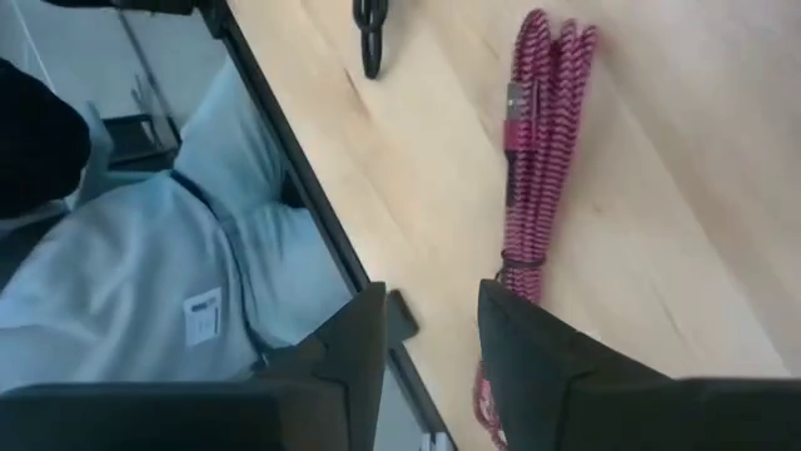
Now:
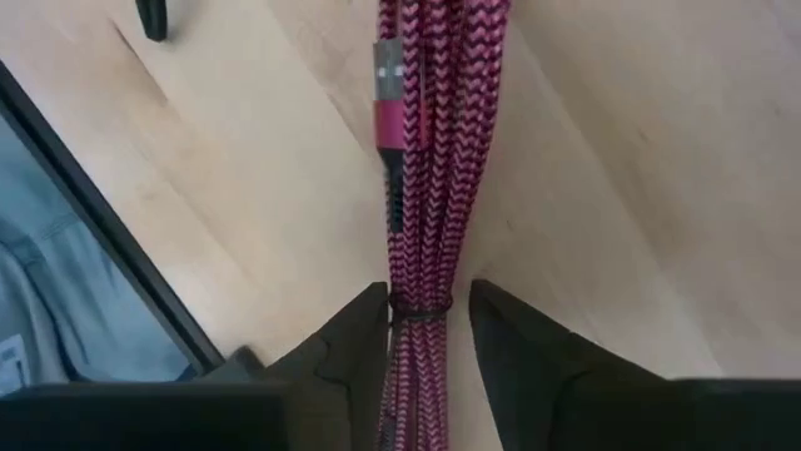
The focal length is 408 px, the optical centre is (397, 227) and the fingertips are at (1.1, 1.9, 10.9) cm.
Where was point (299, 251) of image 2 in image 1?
[445, 221]
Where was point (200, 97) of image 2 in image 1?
[392, 114]
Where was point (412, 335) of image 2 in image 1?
[514, 277]
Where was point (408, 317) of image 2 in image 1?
[512, 266]
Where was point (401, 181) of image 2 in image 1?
[515, 171]
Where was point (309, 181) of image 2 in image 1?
[457, 171]
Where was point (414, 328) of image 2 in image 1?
[516, 273]
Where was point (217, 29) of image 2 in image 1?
[409, 72]
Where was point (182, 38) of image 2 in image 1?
[387, 76]
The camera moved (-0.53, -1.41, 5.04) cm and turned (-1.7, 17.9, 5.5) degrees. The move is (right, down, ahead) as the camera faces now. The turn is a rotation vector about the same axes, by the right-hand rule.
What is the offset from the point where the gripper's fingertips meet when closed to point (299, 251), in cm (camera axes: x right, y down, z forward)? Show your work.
In image 1: (445, 221)
Lens distortion: small
With the camera's turn undone = (445, 221) rotated by (1.7, -17.9, -5.5) degrees = (315, 210)
Parallax in y = 210 − 251 = -41 px
Pixels from centre = 210 − 227 = -17 px
Depth = (focal length × move down − pixels from centre × move ahead) / parallax = (408 × (-1.41) − (-17) × 5.04) / (-41) = (-575.28 − (-85.68)) / (-41) = -489.6 / (-41) = 11.9 cm
Right of the camera = (x − centre x) × depth / focal length = (299 − 397) × 11.9 / 408 = -2.9 cm
Down from the camera = (y − centre y) × depth / focal length = (251 − 227) × 11.9 / 408 = 0.7 cm
Offset = (right, down, depth) − fingertips = (-2.9, 0.7, 11.9) − (1.1, 1.9, 10.9) = (-4.0, -1.2, 1.0) cm
Would the fingertips close on that exact spot? maybe
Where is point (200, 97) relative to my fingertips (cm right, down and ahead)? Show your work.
In image 1: (392, 114)
Lens distortion: small
With the camera's turn undone = (392, 114) rotated by (1.7, -17.9, -5.5) degrees = (247, 101)
Parallax in x = 247 − 200 = 47 px
Pixels from centre = 247 − 397 = -150 px
Depth = (focal length × move right − pixels from centre × move ahead) / parallax = (408 × (-0.53) − (-150) × 5.04) / 47 = (-216.24 − (-756)) / 47 = 539.76 / 47 = 11.5 cm
Right of the camera = (x − centre x) × depth / focal length = (200 − 397) × 11.5 / 408 = -5.6 cm
Down from the camera = (y − centre y) × depth / focal length = (97 − 227) × 11.5 / 408 = -3.7 cm
Offset = (right, down, depth) − fingertips = (-5.6, -3.7, 11.5) − (1.1, 1.9, 10.9) = (-6.7, -5.6, 0.6) cm
Would the fingertips close on that exact spot? no
